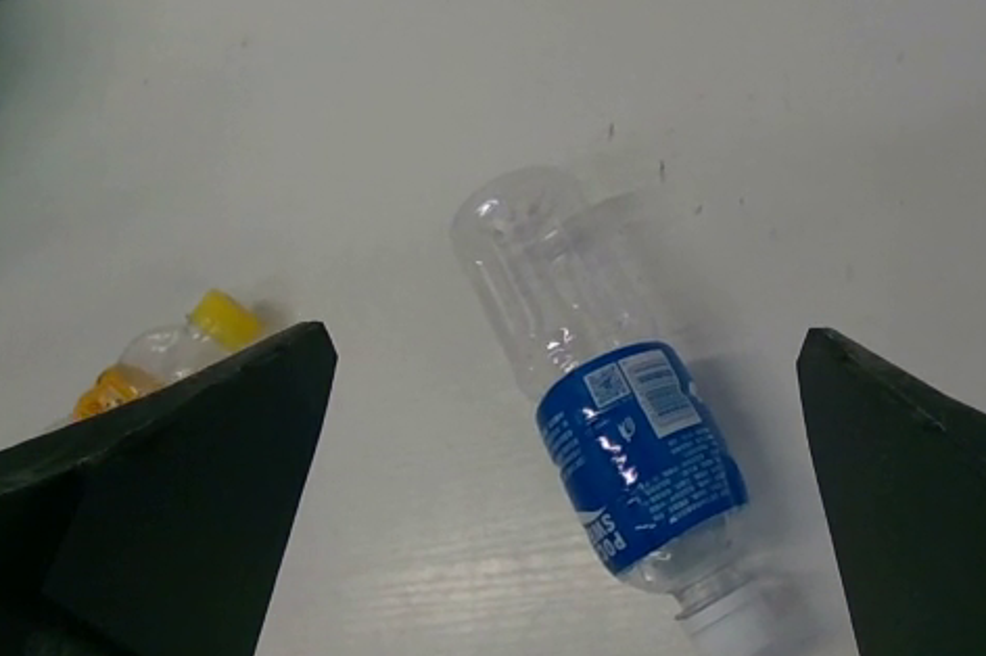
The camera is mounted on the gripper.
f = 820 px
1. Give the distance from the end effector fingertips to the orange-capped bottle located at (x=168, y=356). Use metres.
around 0.376 metres
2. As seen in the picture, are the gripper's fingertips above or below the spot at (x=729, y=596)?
above
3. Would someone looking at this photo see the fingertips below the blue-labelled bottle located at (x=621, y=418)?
no
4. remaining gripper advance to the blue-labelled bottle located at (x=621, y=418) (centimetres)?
around 6.0 centimetres
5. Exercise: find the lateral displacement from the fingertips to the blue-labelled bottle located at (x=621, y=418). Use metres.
right by 0.016 metres
